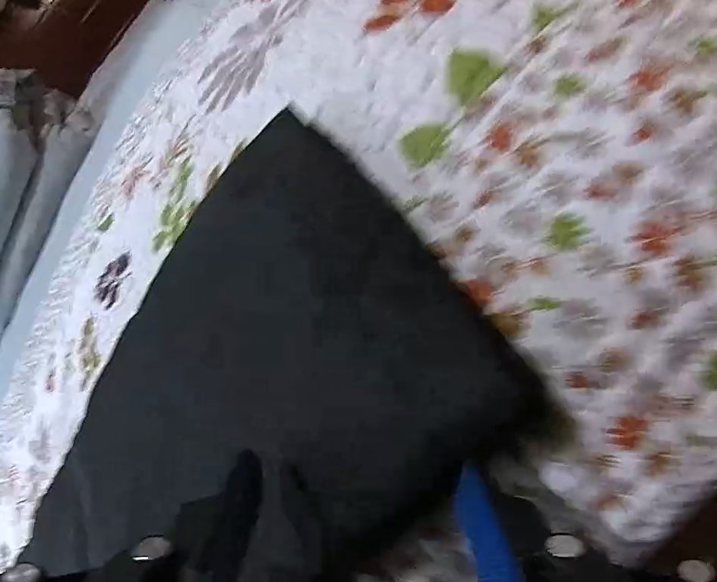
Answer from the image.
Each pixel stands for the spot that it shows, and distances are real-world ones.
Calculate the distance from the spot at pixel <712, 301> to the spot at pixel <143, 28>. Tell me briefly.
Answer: Close to 1519 mm.
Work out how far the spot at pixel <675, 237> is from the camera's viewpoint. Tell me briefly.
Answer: Close to 120 mm.
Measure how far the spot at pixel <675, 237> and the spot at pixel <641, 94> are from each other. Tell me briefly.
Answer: 55 mm
